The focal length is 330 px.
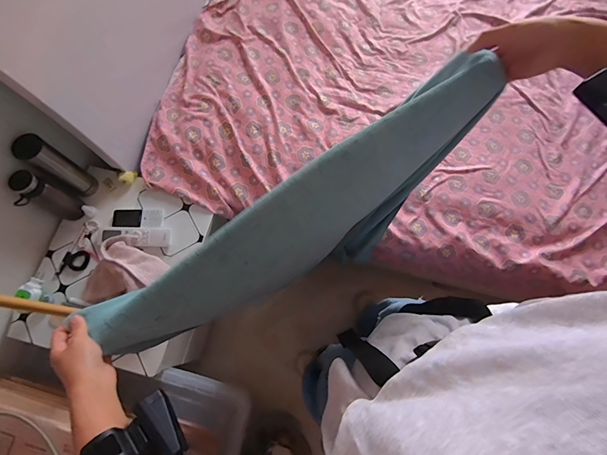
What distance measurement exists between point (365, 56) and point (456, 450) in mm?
1129

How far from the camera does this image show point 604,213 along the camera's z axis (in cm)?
91.1

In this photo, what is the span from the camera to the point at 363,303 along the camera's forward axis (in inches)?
50.17

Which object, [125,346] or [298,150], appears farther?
[298,150]

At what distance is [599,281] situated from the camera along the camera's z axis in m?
0.865

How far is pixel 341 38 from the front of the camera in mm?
1088

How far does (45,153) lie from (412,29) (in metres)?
1.127

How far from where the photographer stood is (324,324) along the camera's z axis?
1.784 meters

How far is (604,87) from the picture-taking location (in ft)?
1.064

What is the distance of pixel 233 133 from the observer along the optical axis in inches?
37.79

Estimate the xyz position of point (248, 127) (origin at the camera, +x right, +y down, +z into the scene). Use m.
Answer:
(-0.161, -0.292, 0.968)

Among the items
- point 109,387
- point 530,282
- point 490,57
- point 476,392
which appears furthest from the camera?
point 530,282

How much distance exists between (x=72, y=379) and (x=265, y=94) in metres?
0.866

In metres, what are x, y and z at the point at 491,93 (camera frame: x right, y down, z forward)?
(0.261, -0.185, 0.461)

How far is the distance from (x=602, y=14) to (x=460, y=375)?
59.58 inches

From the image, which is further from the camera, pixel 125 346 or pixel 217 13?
pixel 217 13

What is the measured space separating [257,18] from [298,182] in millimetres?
911

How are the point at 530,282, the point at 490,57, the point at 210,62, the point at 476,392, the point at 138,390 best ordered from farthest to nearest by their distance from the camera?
the point at 210,62
the point at 530,282
the point at 138,390
the point at 490,57
the point at 476,392

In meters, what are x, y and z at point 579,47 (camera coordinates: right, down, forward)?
(0.293, -0.191, 0.353)

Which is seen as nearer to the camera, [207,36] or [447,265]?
[447,265]

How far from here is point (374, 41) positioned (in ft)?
3.592

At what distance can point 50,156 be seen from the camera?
29.85 inches

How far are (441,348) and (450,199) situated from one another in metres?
0.709
